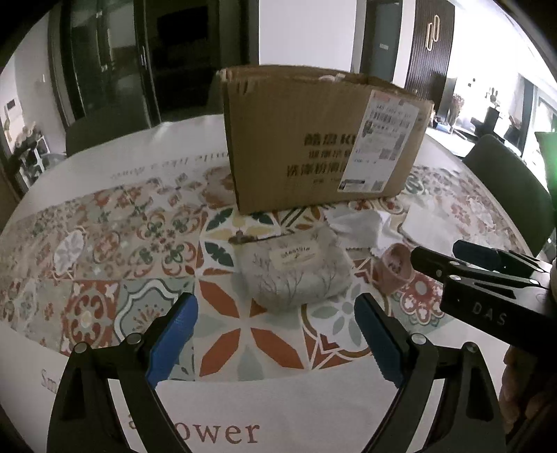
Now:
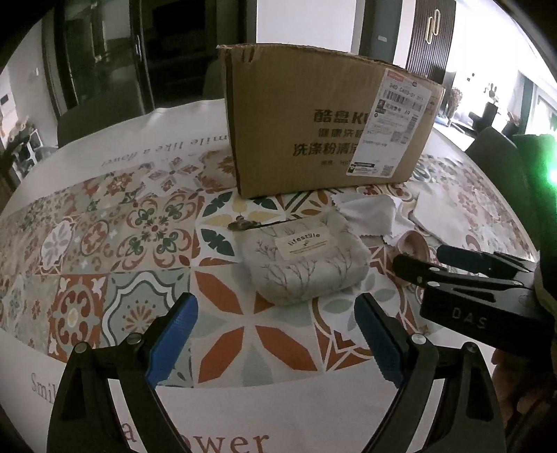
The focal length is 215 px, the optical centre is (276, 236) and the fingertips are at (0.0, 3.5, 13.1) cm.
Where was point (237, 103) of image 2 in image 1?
[234, 132]
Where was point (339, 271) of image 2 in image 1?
[323, 281]
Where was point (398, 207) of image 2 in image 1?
[385, 221]
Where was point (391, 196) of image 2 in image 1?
[379, 211]
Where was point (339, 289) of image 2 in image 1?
[325, 297]
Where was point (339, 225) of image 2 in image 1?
[328, 239]
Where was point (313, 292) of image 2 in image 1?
[300, 300]
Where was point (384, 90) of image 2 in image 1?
[370, 111]
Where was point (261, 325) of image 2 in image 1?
[256, 328]
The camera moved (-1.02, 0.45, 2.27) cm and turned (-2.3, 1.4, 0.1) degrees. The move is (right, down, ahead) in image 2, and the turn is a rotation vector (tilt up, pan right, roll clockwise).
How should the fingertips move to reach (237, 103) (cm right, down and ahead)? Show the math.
Same point in image 1: (234, 132)
Lens distortion: too large to triangulate
Depth ≈ 13.7 cm
Right of the camera ≈ -2.9 cm
Down from the camera ≈ -10.1 cm
Offset = (right, down, depth) - fingertips = (-2.9, -10.1, 13.7) - (0.0, 3.5, 13.1) = (-2.9, -13.6, 0.6) cm
Between the fingers? no
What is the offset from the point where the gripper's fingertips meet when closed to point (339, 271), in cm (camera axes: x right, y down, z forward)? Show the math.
Same point in image 1: (323, 281)
Lens distortion: small
With the camera's turn undone = (323, 281) rotated by (2.3, -1.4, -0.1) degrees = (317, 272)
Shift in x = 317 - 339 = -22 px
Pixels from centre = 317 - 276 = 41 px
Depth = (focal length * move right - pixels from centre * move ahead) / shift = (215 * (-1.02) - 41 * 2.27) / (-22) = (-219.3 - 93.07) / (-22) = -312.37 / (-22) = 14.2 cm
Right of the camera ≈ 4.3 cm
Down from the camera ≈ 2.4 cm
Offset = (right, down, depth) - fingertips = (4.3, 2.4, 14.2) - (0.0, 3.5, 13.1) = (4.3, -1.1, 1.1) cm
Between the fingers? maybe
